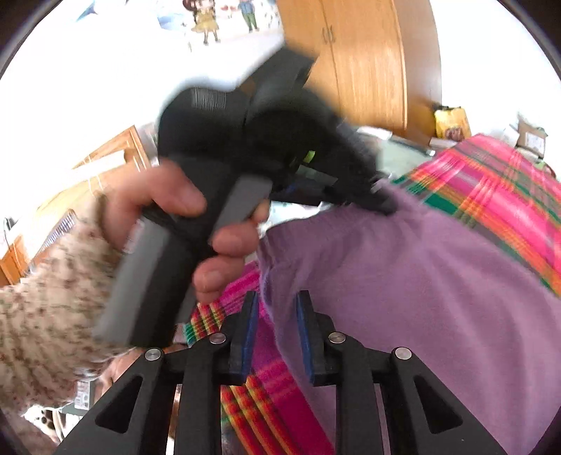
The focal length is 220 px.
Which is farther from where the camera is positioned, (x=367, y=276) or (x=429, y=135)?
(x=429, y=135)

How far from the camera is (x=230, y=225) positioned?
0.341ft

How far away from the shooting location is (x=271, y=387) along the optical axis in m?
0.112

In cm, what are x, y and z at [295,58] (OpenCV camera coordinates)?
(1.0, -11.8, 10.3)

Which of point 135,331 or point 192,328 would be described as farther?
point 192,328

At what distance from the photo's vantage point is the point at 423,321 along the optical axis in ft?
0.354

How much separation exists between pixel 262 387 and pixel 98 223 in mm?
135

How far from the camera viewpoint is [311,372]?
0.066m

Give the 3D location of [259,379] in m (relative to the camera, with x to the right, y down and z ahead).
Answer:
(-0.013, 0.088, 0.117)

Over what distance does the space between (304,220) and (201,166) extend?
3.88 inches

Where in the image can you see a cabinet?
(368, 63)

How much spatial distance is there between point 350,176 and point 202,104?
0.093 m

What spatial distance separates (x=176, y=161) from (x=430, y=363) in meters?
0.180

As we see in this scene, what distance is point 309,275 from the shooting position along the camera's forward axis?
0.143 metres

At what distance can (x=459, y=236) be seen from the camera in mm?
137

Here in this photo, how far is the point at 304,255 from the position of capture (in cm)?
15.1

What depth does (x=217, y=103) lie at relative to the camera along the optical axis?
2.97 inches

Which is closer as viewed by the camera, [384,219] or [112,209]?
[112,209]
